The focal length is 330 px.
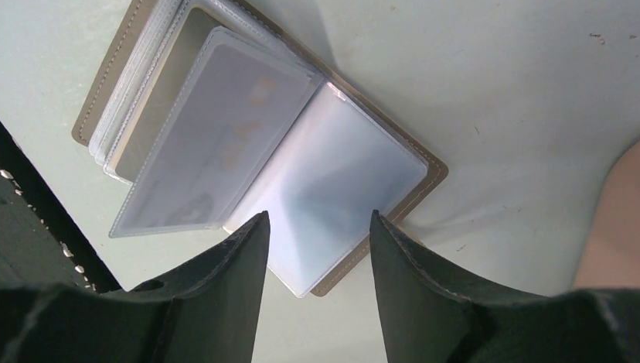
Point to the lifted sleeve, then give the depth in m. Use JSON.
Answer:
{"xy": [216, 143], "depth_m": 0.138}

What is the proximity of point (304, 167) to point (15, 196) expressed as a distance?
16.5 centimetres

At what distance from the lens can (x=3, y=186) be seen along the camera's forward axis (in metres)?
0.183

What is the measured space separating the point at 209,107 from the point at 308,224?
71 millimetres

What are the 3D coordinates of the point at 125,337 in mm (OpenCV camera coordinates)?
(-27, 22, 46)

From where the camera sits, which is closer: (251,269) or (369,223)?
(251,269)

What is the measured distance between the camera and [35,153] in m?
0.176

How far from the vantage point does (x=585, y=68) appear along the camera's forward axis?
15.1 cm

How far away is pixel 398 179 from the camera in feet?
0.493

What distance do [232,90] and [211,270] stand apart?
71 millimetres

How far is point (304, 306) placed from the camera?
0.215 m

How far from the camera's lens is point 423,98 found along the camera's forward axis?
0.519 ft

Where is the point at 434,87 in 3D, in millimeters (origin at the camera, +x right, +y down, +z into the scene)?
(54, -44, 156)

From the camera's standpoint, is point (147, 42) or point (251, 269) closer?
point (251, 269)

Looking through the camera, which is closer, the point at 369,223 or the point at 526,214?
the point at 369,223

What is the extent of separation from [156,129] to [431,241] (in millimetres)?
154

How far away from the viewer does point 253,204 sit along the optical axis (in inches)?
6.70

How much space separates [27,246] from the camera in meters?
0.198
